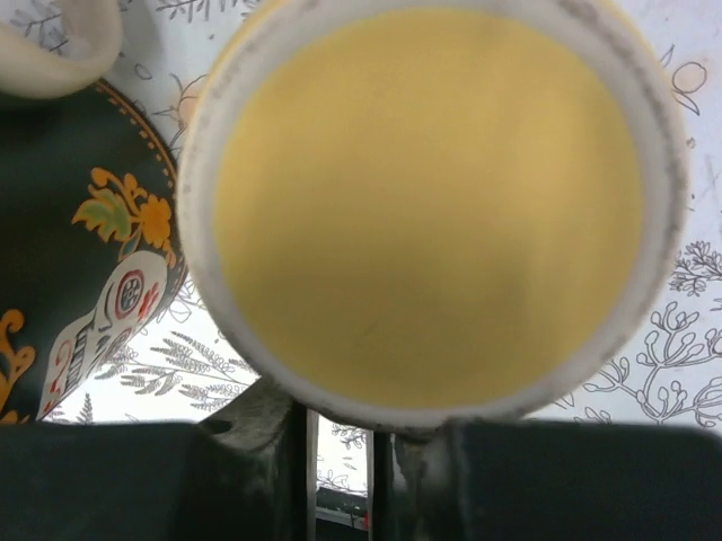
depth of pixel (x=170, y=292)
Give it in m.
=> It's roughly 0.172 meters from the lens.
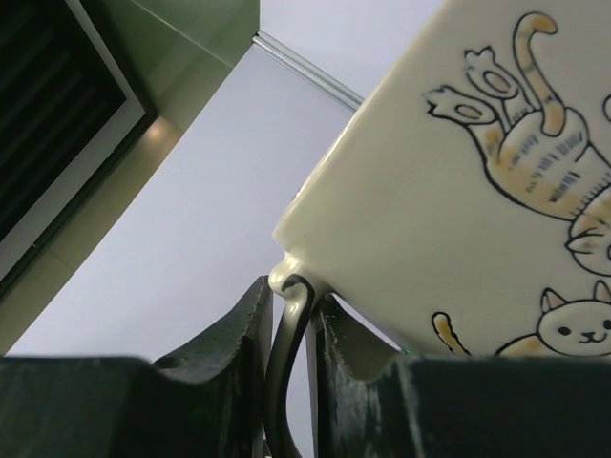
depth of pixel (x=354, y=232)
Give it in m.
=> It's roughly 0.111 meters from the lens.
